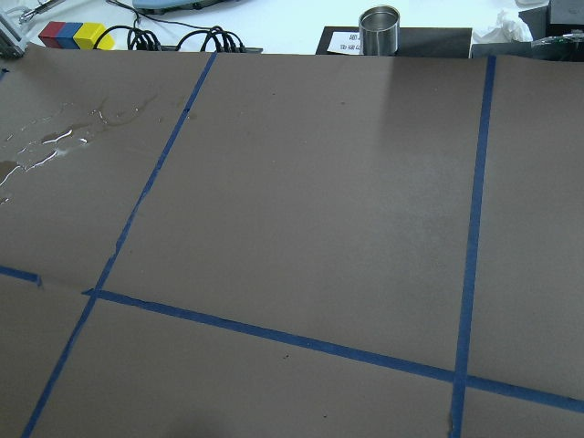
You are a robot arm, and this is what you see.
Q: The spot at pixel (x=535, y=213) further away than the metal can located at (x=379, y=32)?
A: nope
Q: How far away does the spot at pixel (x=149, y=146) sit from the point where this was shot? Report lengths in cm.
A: 58.5 centimetres
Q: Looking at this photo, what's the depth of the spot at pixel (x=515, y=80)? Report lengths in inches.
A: 20.2 inches
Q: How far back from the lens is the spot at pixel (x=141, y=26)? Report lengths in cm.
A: 89.0 centimetres
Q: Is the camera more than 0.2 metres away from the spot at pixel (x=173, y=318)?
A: yep
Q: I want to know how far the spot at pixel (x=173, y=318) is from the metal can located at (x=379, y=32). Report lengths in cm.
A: 45.7 centimetres
